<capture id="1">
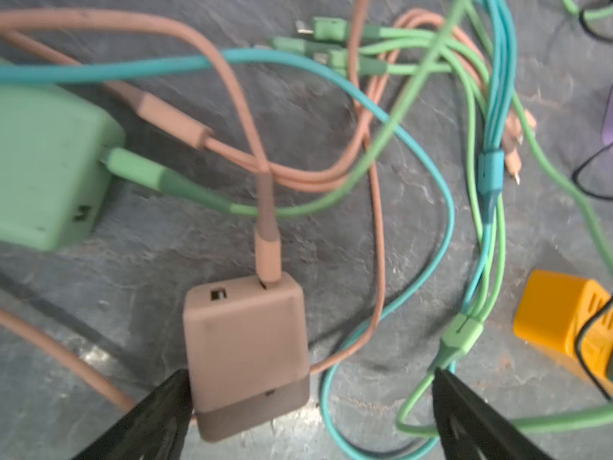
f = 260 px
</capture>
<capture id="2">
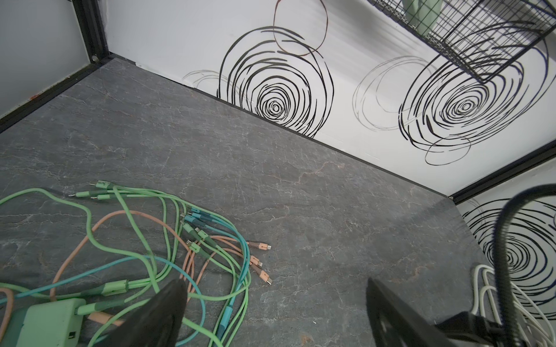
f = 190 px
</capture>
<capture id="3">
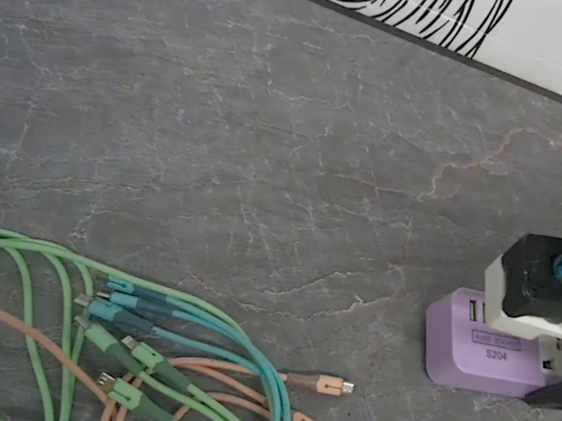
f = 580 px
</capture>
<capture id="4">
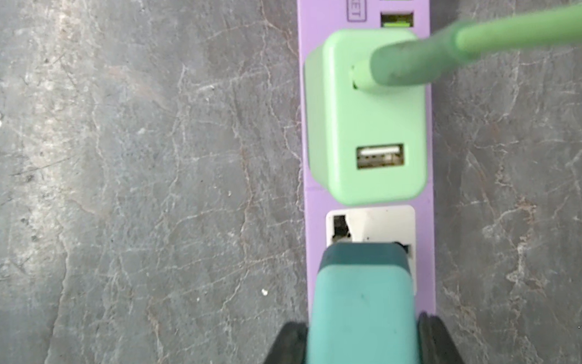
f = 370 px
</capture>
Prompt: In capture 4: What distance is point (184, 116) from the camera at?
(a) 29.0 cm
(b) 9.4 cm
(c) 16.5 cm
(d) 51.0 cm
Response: (c)

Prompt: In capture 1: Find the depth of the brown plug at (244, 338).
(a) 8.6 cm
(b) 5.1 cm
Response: (a)

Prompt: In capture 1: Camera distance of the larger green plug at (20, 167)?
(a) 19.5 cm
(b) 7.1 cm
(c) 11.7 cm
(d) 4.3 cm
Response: (b)

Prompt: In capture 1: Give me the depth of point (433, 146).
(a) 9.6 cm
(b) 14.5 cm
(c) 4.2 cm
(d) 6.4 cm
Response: (b)

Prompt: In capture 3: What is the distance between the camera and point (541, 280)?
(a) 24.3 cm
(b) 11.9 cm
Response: (a)

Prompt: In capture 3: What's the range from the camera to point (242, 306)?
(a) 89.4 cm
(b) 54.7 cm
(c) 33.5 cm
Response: (c)

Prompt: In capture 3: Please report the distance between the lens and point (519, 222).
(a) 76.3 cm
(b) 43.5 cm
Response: (b)

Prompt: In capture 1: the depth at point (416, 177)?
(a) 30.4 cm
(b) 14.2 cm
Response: (b)

